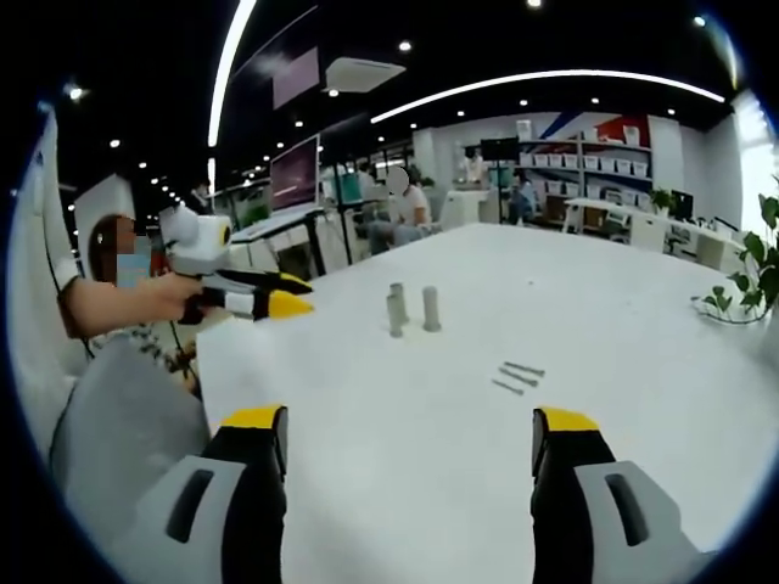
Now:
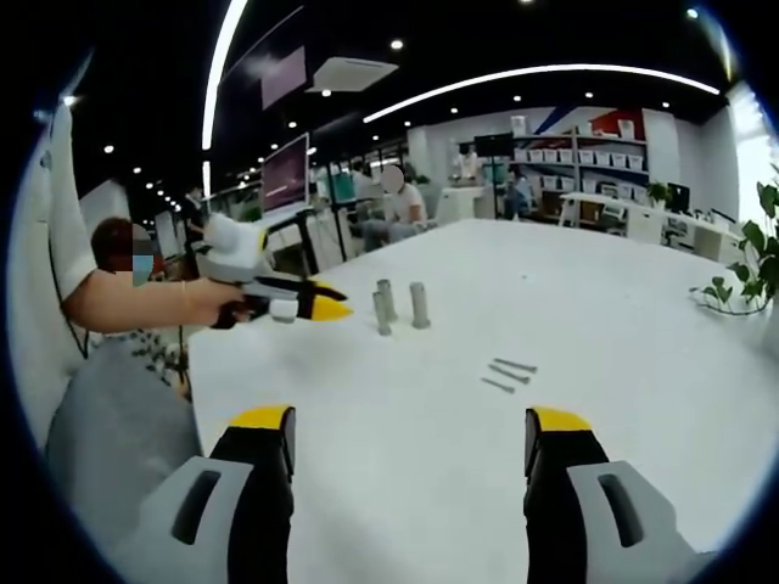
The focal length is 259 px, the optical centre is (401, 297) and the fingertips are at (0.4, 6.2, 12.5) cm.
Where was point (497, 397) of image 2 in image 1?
[506, 399]
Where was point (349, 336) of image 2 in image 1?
[362, 338]
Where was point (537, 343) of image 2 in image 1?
[543, 346]
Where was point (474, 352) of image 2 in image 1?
[483, 355]
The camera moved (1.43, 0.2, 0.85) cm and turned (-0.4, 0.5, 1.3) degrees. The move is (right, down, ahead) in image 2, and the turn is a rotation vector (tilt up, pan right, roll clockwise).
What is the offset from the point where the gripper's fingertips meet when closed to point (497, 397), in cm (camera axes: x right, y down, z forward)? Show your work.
Match in image 1: (506, 399)
Lens distortion: too large to triangulate
Depth ≈ 23.1 cm
Right of the camera ≈ 9.5 cm
Down from the camera ≈ 10.0 cm
From the fingertips = (right, down, depth) − fingertips = (9.5, 10.0, 23.1) − (0.4, 6.2, 12.5) = (9.1, 3.8, 10.6) cm
Between the fingers? no
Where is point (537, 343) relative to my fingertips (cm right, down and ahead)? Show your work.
Match in image 1: (543, 346)
Lens distortion: too large to triangulate
Depth ≈ 29.3 cm
Right of the camera ≈ 17.2 cm
Down from the camera ≈ 5.9 cm
From the fingertips = (right, down, depth) − fingertips = (17.2, 5.9, 29.3) − (0.4, 6.2, 12.5) = (16.8, -0.3, 16.8) cm
Between the fingers? no
